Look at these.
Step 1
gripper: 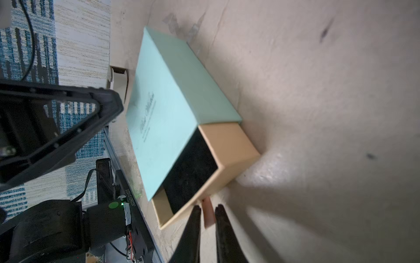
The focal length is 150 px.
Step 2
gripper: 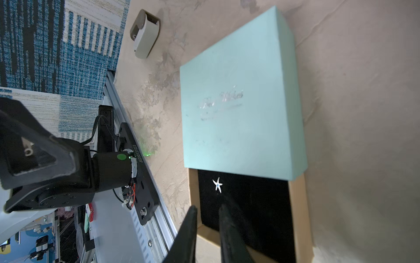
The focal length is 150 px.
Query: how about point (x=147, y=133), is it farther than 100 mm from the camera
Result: Yes
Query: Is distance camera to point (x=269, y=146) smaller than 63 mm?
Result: No
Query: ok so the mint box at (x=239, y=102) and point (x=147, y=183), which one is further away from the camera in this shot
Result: The more distant is point (x=147, y=183).
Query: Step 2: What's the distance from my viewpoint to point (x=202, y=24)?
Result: Depth: 172 mm.
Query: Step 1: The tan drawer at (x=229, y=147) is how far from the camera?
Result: Estimated at 74 mm.
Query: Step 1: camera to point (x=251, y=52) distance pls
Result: It's roughly 85 mm from the lens.
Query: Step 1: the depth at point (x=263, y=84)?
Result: Looks like 81 mm.
